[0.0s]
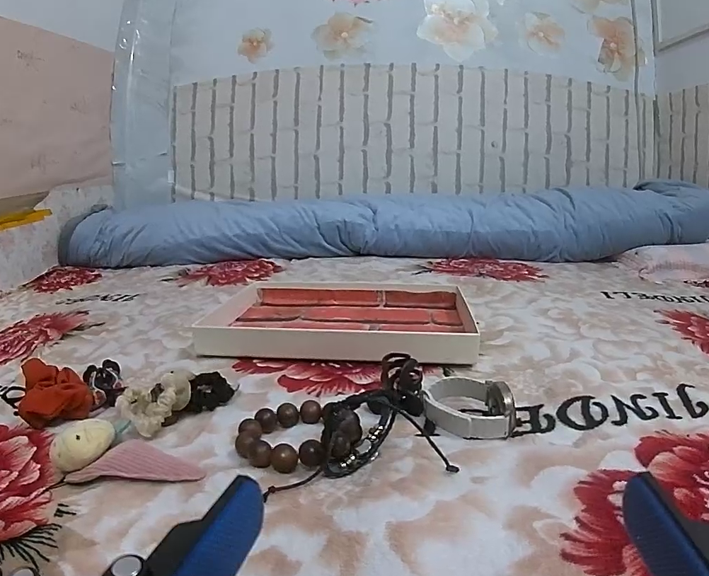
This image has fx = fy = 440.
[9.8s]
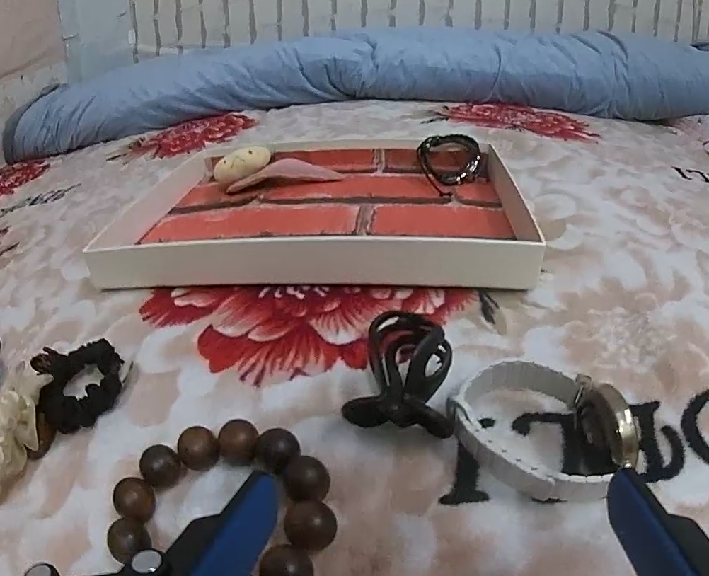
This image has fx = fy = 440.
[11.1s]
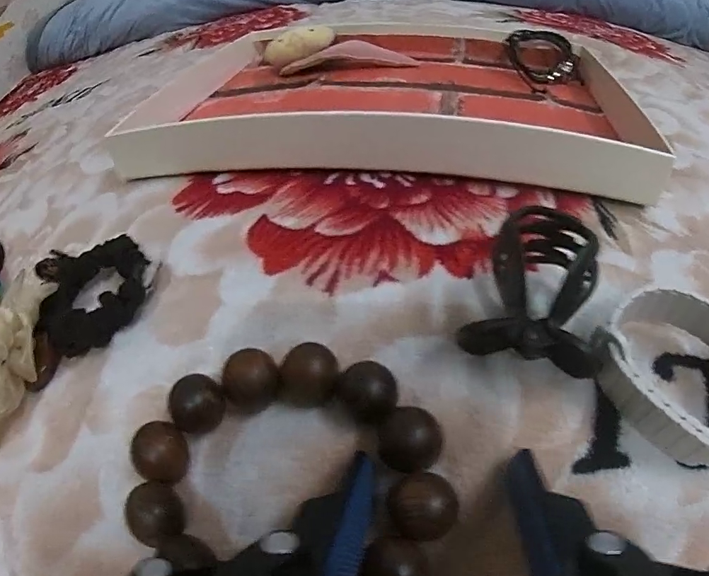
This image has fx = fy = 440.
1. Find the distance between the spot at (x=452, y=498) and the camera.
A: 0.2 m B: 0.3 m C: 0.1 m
C
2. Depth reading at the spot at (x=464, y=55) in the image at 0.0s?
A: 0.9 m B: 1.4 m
B
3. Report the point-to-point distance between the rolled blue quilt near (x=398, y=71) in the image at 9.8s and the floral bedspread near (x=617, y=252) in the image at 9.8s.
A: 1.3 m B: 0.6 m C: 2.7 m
B
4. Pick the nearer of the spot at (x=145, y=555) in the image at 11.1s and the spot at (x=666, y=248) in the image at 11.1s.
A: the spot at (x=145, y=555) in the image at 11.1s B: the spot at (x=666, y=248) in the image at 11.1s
A
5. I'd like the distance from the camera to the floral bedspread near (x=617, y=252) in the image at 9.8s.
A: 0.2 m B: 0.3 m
B
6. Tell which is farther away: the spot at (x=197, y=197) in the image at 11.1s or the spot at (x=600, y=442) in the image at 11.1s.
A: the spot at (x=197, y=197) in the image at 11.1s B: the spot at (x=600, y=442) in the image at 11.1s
A
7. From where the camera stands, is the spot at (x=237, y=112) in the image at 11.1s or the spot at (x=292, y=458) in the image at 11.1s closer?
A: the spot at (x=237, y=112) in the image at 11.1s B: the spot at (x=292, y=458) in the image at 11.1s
B
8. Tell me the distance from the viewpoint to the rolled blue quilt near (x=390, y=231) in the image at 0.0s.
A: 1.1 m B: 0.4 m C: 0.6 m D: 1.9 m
A
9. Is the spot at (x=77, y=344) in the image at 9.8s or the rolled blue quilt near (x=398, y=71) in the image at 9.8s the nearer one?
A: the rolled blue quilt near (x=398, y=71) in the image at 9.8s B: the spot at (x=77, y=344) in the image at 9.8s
B
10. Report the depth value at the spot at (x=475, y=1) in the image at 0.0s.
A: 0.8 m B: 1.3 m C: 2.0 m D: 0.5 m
B
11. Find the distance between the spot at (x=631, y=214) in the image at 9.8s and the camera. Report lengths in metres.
0.3 m
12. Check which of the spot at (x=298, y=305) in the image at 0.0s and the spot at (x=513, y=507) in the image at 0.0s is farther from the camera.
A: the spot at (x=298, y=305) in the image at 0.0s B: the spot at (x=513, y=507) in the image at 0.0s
A
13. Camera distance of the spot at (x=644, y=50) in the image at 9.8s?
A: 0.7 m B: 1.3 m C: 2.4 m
A
